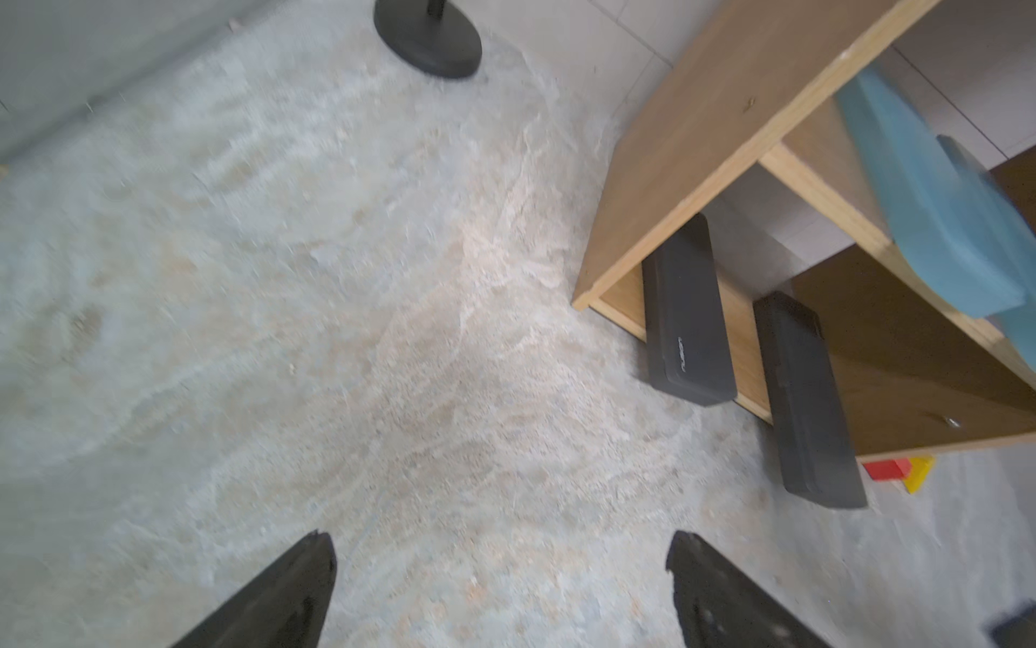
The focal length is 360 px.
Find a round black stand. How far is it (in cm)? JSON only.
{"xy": [426, 30], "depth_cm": 35.4}
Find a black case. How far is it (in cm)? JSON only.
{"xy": [688, 347], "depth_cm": 28.8}
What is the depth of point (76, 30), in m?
0.238
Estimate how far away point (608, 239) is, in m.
0.303
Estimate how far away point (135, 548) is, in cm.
15.8
